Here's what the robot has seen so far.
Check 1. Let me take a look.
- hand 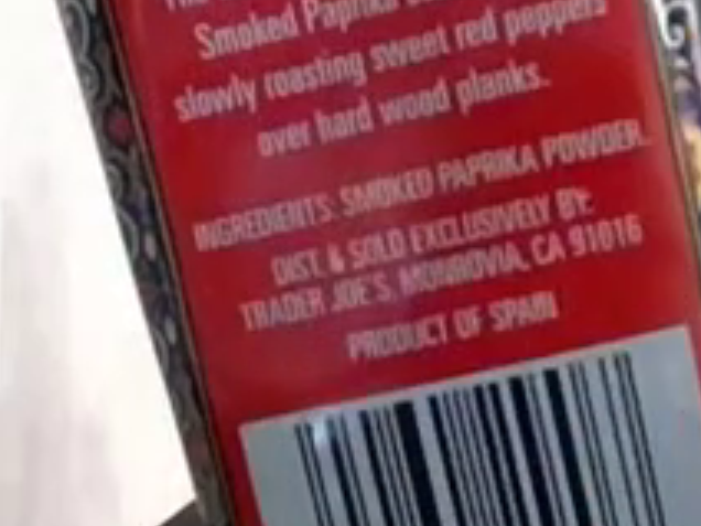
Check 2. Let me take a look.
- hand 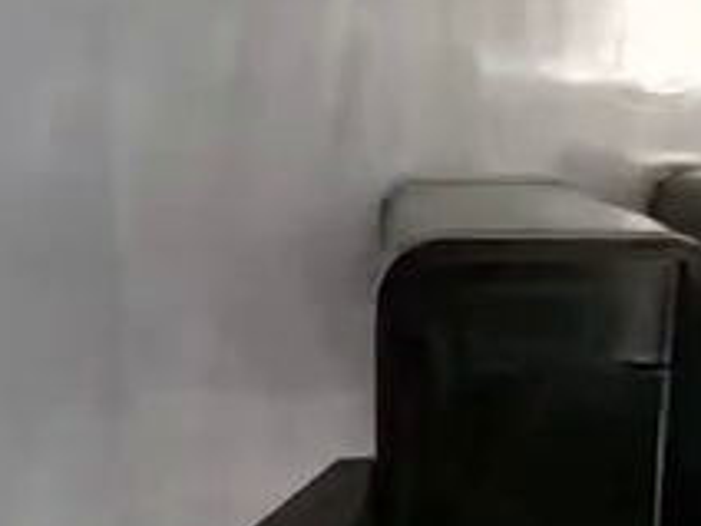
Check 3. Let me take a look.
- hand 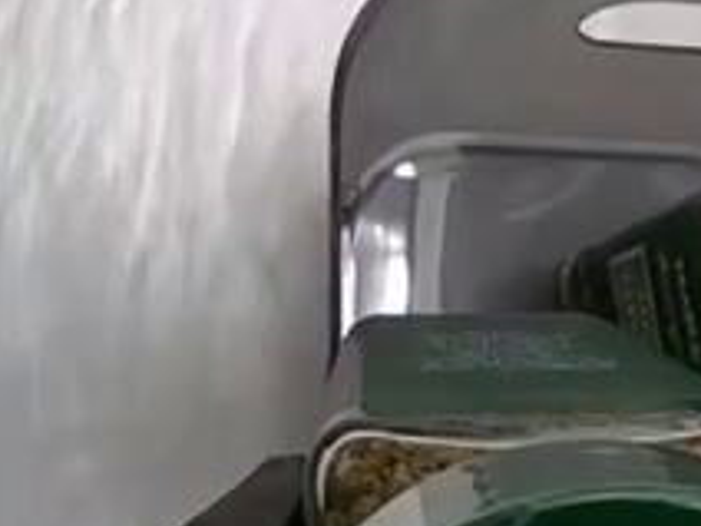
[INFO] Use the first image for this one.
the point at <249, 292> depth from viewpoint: 2.9 in
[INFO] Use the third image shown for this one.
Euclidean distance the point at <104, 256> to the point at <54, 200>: 0.6 in
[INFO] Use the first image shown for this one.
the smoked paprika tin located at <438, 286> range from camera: 2.8 in
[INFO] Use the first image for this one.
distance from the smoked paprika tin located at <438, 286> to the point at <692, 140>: 0.8 in
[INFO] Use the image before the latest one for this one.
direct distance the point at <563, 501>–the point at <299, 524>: 1.0 in
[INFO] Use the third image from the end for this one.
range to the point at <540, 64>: 2.8 in
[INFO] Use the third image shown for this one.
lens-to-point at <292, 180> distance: 8.7 in
